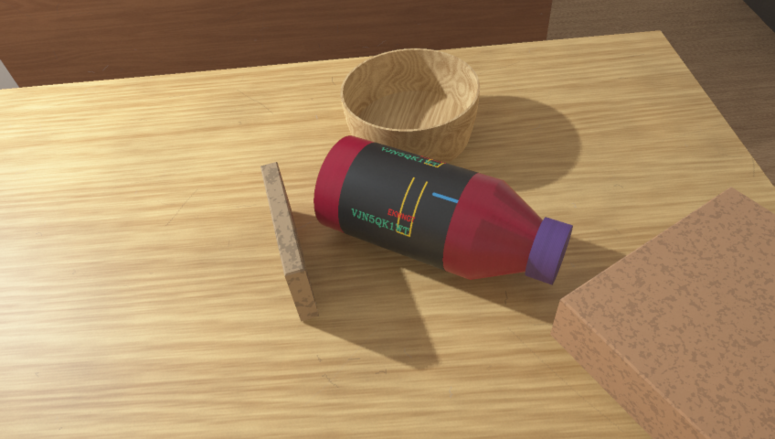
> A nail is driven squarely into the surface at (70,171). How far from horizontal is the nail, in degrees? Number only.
90
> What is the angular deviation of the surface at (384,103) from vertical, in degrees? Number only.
90
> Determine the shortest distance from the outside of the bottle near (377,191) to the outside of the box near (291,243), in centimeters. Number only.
1.2
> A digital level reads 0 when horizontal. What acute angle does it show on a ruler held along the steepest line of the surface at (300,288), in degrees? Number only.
90
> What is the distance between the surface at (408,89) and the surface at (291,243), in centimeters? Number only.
17.7
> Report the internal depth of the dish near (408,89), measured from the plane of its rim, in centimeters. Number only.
3.1
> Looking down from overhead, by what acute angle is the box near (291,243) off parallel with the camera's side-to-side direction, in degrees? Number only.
73
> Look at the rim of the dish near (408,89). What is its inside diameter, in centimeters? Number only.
8.4
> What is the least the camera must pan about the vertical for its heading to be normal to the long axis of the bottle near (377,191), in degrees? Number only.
28
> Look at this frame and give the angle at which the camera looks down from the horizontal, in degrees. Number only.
48
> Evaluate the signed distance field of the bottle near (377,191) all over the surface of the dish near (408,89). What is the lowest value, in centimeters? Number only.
1.2
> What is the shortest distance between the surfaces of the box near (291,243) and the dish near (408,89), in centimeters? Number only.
5.6
